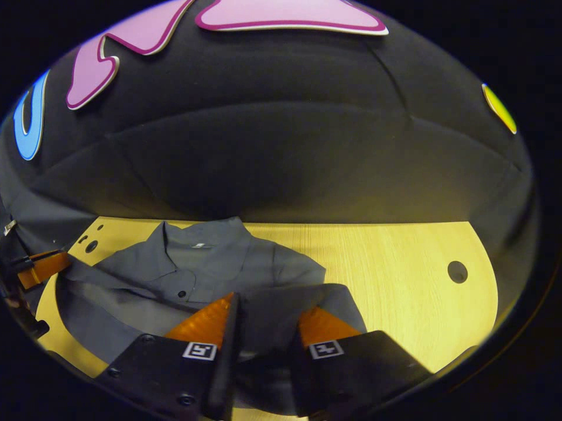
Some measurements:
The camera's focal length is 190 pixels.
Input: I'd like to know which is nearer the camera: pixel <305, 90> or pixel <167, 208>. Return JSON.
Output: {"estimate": "pixel <305, 90>"}
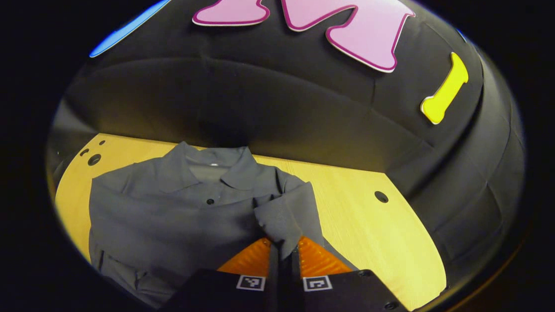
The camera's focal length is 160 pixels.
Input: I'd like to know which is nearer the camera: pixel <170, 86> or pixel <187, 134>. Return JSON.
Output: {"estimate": "pixel <170, 86>"}
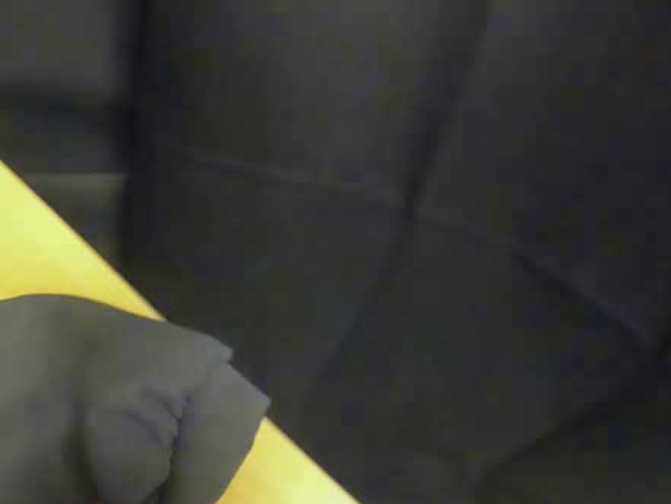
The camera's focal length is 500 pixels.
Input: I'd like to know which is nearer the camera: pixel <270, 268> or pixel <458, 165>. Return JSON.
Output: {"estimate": "pixel <458, 165>"}
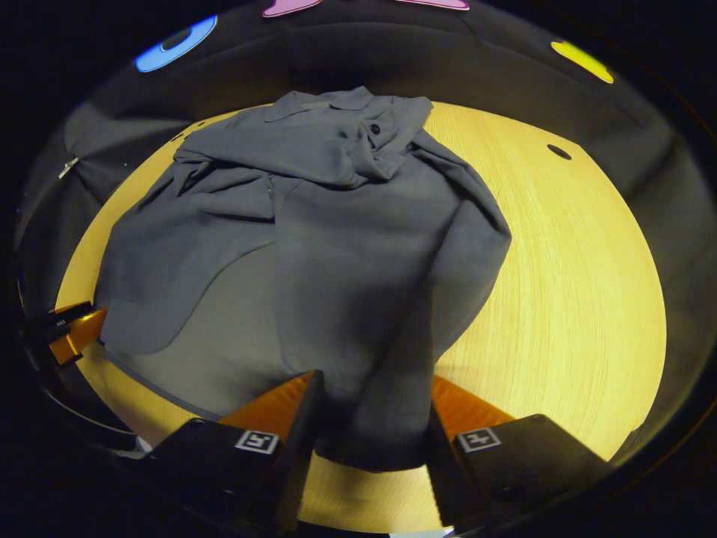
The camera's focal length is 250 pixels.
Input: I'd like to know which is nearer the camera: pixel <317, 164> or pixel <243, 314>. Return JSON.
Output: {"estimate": "pixel <243, 314>"}
